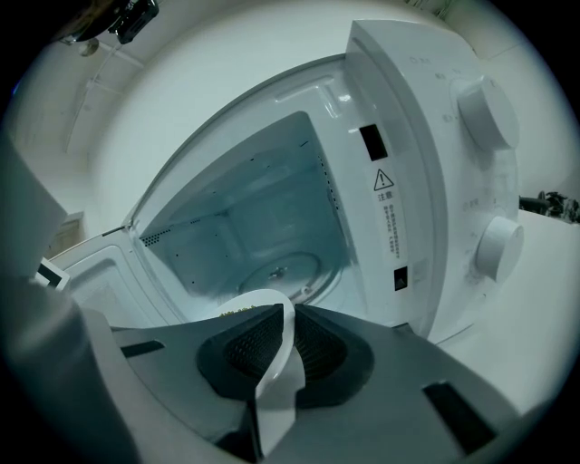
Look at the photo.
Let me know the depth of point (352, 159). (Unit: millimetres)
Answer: The depth is 73 mm.
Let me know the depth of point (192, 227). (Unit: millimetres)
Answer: The depth is 268 mm.
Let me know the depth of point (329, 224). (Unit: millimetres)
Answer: The depth is 339 mm.
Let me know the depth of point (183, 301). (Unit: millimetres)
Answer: The depth is 191 mm.
